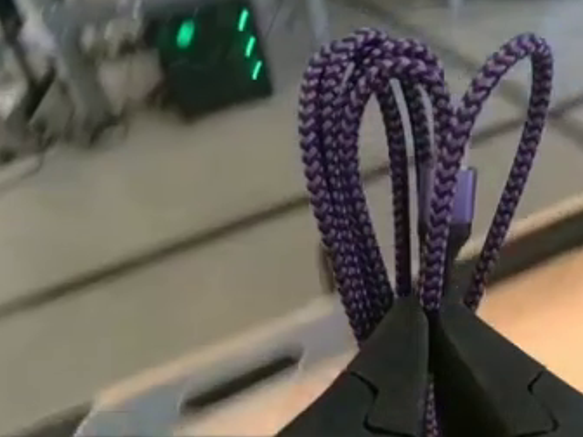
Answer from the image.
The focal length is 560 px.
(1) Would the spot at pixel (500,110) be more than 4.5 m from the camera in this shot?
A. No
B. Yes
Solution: A. No
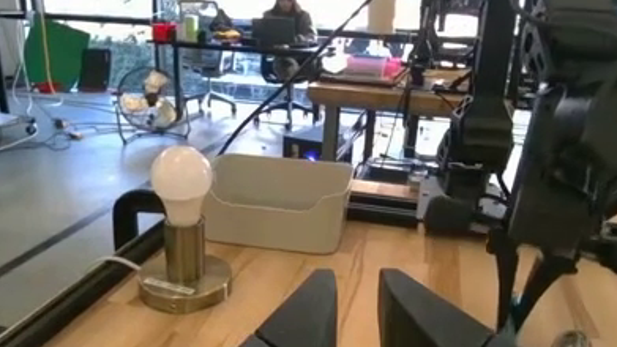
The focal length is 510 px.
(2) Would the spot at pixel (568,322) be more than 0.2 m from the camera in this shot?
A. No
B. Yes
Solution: B. Yes
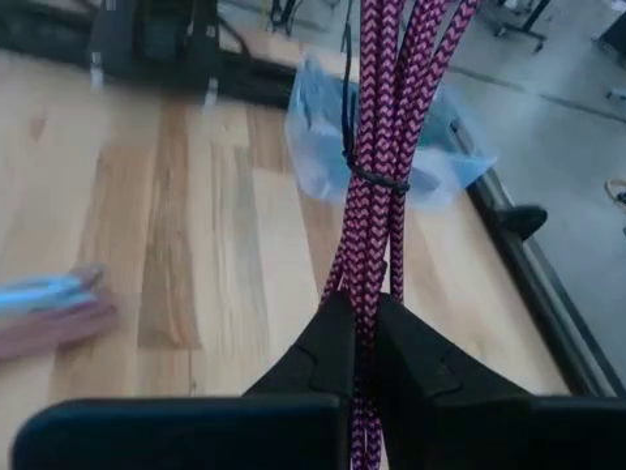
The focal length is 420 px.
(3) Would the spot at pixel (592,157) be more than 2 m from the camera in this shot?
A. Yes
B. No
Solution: A. Yes
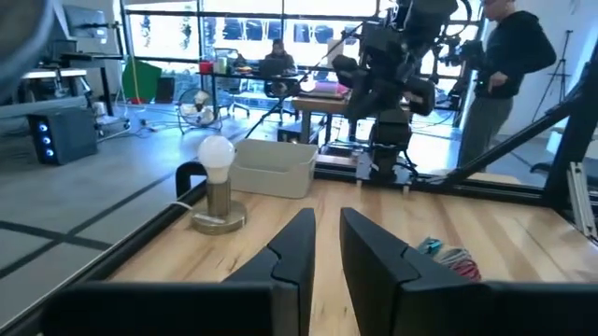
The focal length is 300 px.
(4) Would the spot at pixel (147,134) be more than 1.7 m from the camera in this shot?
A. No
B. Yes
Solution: B. Yes
